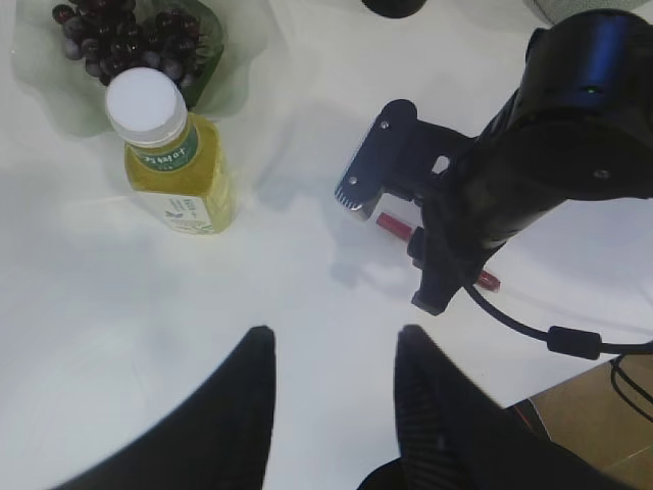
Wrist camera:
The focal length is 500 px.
The Euclidean distance from the gripper fingertips to the bottle @ x=176, y=167 is 23 centimetres.
